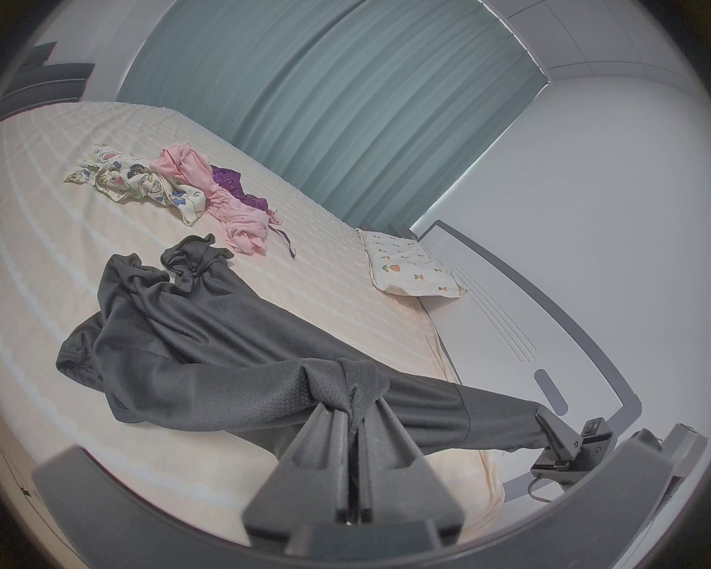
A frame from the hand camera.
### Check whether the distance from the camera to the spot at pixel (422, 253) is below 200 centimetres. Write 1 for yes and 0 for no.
1

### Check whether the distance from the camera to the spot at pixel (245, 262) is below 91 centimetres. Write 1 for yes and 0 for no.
1

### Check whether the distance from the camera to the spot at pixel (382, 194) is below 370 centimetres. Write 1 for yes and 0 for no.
1

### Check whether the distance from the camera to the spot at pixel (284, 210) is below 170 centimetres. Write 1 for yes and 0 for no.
1

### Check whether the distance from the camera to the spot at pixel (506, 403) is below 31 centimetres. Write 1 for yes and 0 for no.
1

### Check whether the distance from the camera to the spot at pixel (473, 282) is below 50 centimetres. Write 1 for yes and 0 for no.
0

